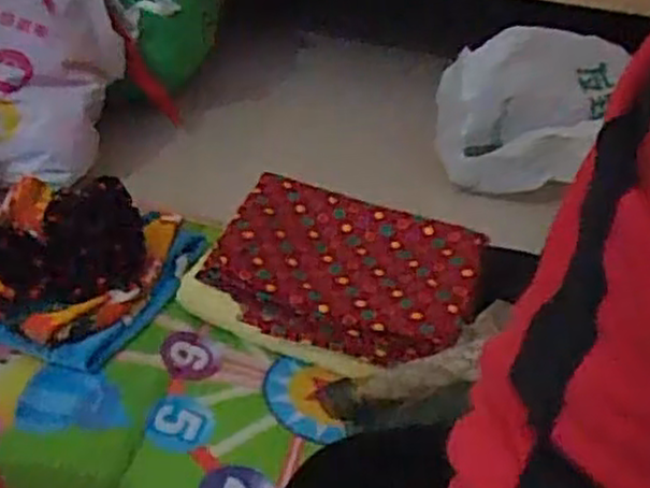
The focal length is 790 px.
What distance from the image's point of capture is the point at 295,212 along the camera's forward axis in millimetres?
783

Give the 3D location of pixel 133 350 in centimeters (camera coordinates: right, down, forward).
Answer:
(-16.6, 9.2, 68.1)

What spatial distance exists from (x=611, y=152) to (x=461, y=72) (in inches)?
29.05

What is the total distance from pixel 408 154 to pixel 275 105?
0.879 feet

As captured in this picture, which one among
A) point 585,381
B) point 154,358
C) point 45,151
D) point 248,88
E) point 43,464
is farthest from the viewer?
point 248,88

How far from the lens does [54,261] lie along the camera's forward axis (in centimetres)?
67.3

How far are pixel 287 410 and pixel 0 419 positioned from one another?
230 mm

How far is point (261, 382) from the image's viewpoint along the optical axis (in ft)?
2.288

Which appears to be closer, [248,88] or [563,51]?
[563,51]

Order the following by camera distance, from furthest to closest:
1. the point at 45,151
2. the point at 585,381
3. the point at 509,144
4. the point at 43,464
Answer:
the point at 509,144, the point at 45,151, the point at 43,464, the point at 585,381

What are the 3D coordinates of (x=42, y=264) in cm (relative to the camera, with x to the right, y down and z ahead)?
(-24.5, 1.8, 66.9)

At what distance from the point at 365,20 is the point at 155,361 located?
70.1 centimetres

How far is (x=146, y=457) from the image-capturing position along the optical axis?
619mm

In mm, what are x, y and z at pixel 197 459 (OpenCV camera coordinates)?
(-100, 166, 623)

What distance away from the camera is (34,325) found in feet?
2.113

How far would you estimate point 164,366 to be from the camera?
684 millimetres

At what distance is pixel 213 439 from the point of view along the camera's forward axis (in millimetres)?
635

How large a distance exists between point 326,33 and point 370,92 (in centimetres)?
14.9

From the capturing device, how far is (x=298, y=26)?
46.03 inches

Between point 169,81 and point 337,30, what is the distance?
275mm

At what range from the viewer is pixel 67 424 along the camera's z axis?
0.615m

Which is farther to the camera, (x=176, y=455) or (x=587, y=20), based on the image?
(x=587, y=20)

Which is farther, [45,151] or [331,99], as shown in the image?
[331,99]
